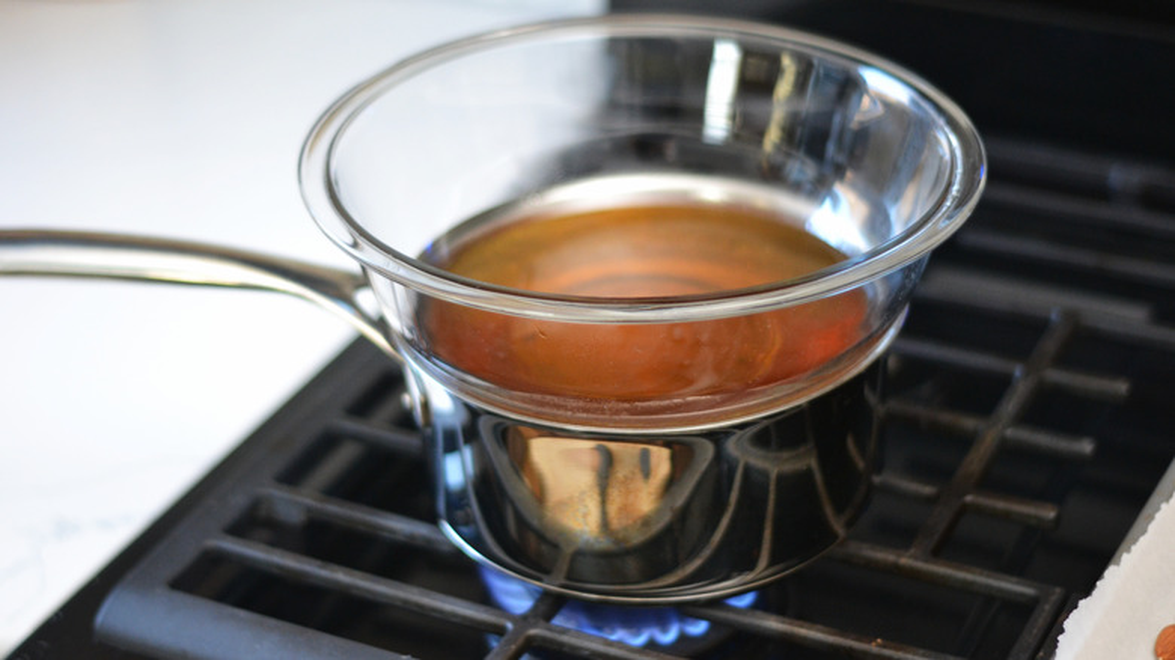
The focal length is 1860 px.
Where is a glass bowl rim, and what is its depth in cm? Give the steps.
Location: (642, 309)
Edge pixels: (305, 189), (985, 177)
Apparent size = sqrt((985 - 305)^2 + (189 - 177)^2) = 680 px
True size ≈ 20.1 cm
Depth = focal length * true size / apparent size = 1860 * 20.1 / 680 = 55.0 cm
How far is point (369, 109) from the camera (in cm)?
63.4
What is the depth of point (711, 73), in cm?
69.4
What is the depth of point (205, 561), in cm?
61.2
